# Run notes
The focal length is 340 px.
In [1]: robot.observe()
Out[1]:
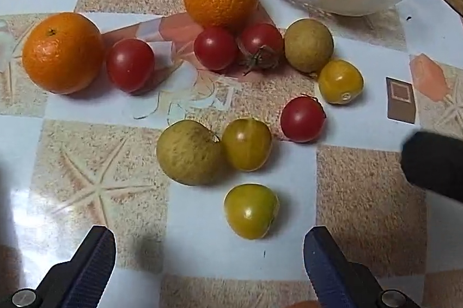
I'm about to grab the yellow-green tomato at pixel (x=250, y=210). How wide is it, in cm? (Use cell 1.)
2.1 cm
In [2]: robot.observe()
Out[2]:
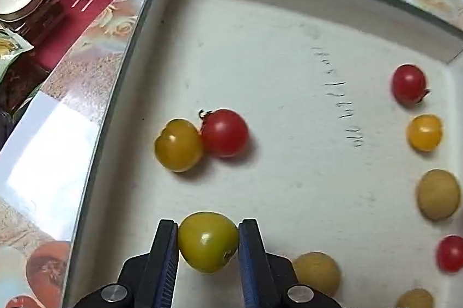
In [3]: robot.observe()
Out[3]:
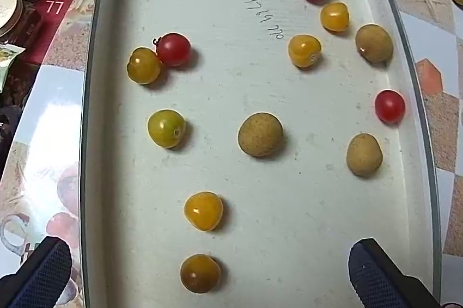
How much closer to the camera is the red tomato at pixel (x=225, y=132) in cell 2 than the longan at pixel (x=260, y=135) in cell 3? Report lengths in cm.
3.9 cm
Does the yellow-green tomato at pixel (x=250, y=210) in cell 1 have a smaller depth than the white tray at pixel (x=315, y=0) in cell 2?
Yes
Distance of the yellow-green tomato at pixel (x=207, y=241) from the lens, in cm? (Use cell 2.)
11.1 cm
